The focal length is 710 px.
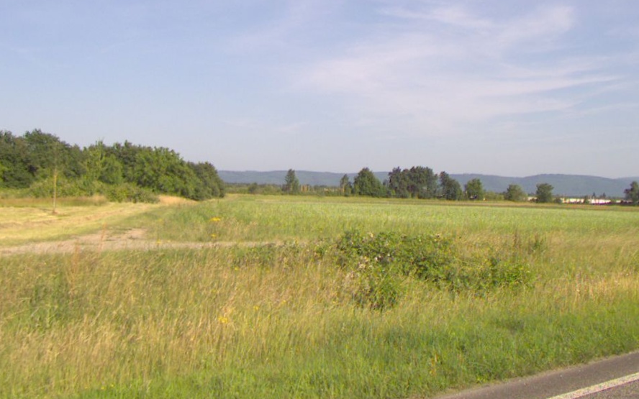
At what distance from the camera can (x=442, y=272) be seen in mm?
14610

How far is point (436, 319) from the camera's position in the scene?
32.6 ft

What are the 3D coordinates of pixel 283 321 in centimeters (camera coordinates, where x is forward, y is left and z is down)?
(901, 47, 149)

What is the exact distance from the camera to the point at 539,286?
1417cm

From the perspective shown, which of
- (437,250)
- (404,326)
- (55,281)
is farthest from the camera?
(437,250)

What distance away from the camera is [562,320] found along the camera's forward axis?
1020cm

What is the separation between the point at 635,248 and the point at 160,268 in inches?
673

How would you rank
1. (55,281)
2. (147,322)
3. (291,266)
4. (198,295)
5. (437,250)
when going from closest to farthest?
(147,322) → (55,281) → (198,295) → (291,266) → (437,250)

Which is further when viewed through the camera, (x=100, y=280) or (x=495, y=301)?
(x=495, y=301)

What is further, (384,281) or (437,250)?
(437,250)

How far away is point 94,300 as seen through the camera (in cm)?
921

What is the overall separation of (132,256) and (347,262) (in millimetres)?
4260

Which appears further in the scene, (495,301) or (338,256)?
(338,256)

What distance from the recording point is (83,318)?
8.18 metres

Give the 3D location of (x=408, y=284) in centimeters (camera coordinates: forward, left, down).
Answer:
(1203, -146, 137)

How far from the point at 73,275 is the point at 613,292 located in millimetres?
9579

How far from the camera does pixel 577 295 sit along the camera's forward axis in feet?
40.6

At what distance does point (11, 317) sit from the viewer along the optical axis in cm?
856

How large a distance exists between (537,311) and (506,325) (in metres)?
0.51

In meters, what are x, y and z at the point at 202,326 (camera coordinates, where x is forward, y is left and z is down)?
(9.33, 1.56, 1.61)

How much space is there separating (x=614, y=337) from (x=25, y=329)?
691 cm

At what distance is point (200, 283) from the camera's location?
11.4 meters

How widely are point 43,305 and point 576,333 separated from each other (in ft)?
21.9
